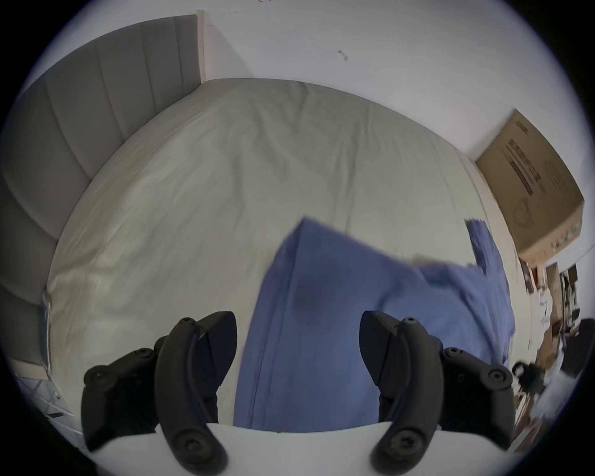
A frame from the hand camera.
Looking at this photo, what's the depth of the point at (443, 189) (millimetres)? 332
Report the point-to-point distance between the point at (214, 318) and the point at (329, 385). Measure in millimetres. 140
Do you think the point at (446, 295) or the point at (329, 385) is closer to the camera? point at (329, 385)
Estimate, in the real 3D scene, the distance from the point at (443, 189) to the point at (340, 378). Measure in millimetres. 459
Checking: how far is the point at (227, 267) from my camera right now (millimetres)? 179
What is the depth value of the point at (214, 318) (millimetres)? 88
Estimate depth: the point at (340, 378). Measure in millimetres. 141
